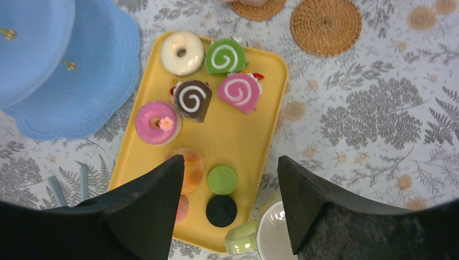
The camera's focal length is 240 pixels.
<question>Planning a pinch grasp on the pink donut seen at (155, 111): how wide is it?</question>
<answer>6.7 cm</answer>
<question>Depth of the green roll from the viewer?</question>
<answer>34.7 cm</answer>
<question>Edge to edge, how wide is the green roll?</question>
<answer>4.4 cm</answer>
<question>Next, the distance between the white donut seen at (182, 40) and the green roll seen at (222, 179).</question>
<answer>21.5 cm</answer>
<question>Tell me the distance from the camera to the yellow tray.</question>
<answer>36.0 cm</answer>
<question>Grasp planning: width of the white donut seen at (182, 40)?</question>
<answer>6.7 cm</answer>
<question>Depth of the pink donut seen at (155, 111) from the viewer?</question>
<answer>34.1 cm</answer>
